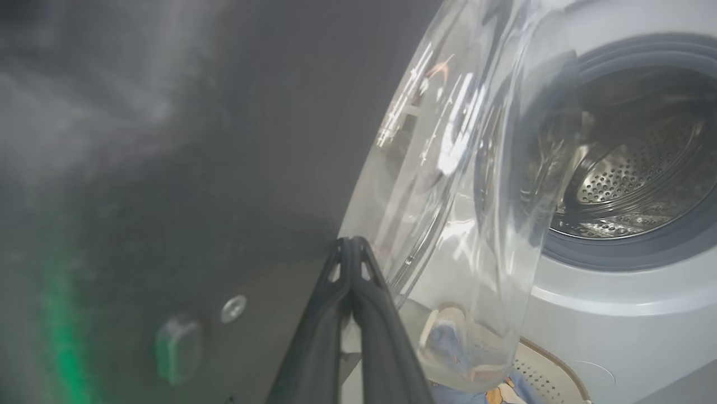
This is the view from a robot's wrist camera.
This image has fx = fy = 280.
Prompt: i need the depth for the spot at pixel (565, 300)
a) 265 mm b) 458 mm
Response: b

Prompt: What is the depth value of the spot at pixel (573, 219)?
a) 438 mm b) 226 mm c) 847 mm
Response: a

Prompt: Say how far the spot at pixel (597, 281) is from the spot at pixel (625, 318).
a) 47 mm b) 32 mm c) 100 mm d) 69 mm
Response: d

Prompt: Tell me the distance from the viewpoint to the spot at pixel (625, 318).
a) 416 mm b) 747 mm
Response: a

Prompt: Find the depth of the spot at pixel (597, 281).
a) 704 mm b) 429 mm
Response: b

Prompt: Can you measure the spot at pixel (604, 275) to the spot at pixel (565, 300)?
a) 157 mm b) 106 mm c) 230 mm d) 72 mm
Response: d

